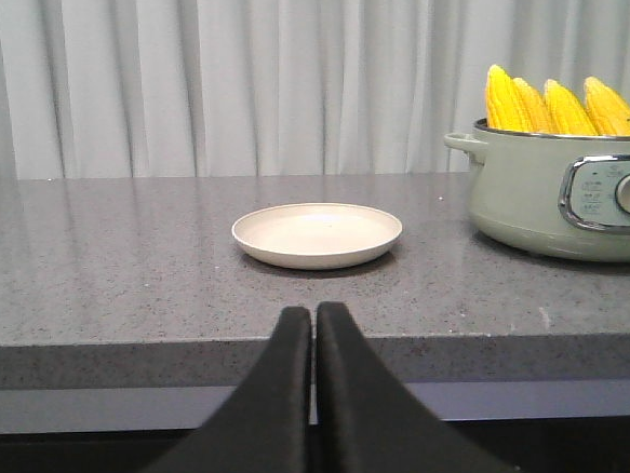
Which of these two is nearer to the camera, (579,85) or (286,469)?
(286,469)

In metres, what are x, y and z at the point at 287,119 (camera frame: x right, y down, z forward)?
(-0.051, -0.221, 0.997)

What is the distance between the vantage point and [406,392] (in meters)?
0.084

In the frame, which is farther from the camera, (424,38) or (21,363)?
(424,38)

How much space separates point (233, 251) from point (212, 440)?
555mm

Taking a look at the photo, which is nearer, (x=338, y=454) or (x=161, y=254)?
(x=338, y=454)

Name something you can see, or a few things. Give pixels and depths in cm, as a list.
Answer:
- corn (561, 104): 67.0 cm
- beige plate (315, 232): 65.3 cm

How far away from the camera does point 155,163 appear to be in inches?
40.26

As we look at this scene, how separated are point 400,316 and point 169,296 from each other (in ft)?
0.701

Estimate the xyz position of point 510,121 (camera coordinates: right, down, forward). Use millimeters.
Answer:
(225, -133, 616)

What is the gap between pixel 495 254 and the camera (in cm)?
59.2

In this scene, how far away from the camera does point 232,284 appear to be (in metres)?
0.527

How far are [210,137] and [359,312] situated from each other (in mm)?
643

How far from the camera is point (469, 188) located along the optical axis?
63.0 centimetres

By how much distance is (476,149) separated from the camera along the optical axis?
1.920 ft

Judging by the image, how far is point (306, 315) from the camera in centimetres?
11.6

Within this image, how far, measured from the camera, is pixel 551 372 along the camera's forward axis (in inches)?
17.28

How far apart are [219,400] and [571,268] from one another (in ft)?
1.203
